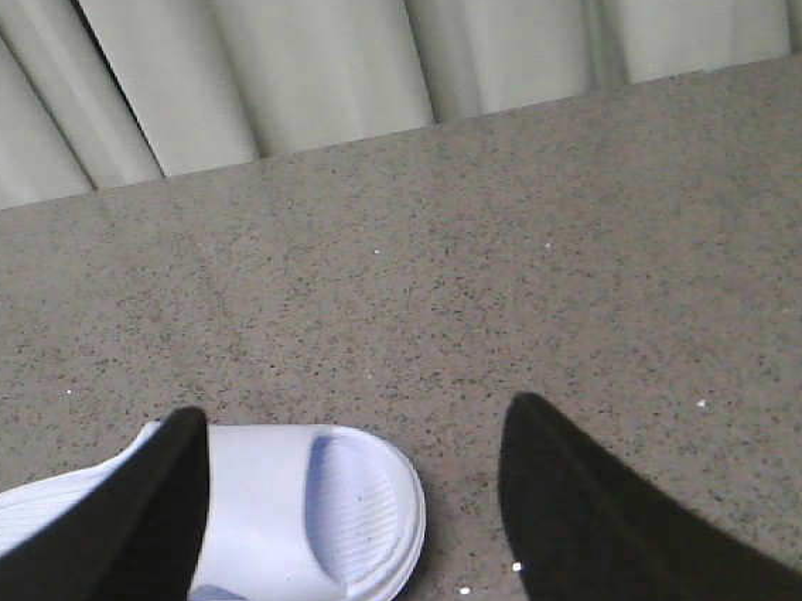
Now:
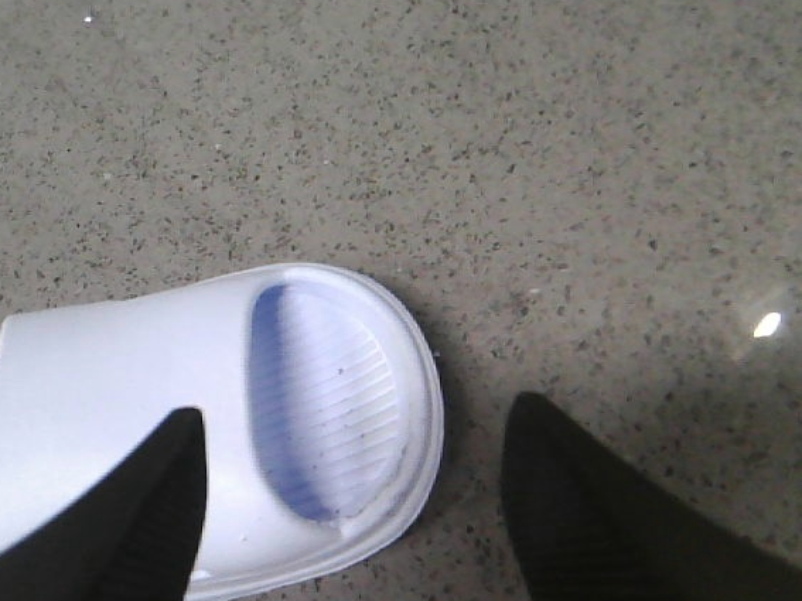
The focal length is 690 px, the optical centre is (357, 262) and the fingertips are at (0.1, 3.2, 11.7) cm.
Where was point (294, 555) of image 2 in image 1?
out of view
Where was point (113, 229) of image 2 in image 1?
[207, 392]
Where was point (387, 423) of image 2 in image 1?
[387, 530]
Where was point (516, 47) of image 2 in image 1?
[502, 323]
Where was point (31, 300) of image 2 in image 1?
[135, 431]
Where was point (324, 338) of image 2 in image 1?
[352, 476]
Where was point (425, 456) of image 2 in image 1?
[410, 547]
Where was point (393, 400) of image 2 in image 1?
[394, 516]
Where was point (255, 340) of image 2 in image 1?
[311, 464]
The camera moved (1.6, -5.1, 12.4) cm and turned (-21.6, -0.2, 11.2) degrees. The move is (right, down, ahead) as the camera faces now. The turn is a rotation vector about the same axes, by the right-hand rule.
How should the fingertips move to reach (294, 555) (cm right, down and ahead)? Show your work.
In image 1: out of view, so can't triangulate
Estimated depth ≈ 18.0 cm
Right of the camera = (x - centre x) · depth / focal length = (294 - 357) · 18.0 / 690 = -1.6 cm
Down from the camera = (y - centre y) · depth / focal length = (555 - 262) · 18.0 / 690 = 7.6 cm
From the fingertips = (right, down, depth) - fingertips = (-1.6, 7.6, 18.0) - (0.1, 3.2, 11.7) = (-1.7, 4.4, 6.3) cm
Is that point where the fingertips would close? no
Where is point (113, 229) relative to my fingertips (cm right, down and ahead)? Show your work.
In image 1: (207, 392)
Lens distortion: small
With the camera's turn undone = (207, 392) rotated by (21.6, 0.2, -11.2) degrees = (213, 157)
Disparity in x = 213 - 113 = 100 px
Pixels from centre = 213 - 357 = -144 px
Depth = (focal length · move right - pixels from centre · move ahead) / disparity = (690 · 1.6 - (-144) · 12.4) / 100 = (1104 - (-1785.6)) / 100 = 2889.6 / 100 = 28.9 cm
Right of the camera = (x - centre x) · depth / focal length = (113 - 357) · 28.9 / 690 = -10.2 cm
Down from the camera = (y - centre y) · depth / focal length = (229 - 262) · 28.9 / 690 = -1.4 cm
From the fingertips = (right, down, depth) - fingertips = (-10.2, -1.4, 28.9) - (0.1, 3.2, 11.7) = (-10.3, -4.6, 17.2) cm
Is that point where the fingertips would close? no
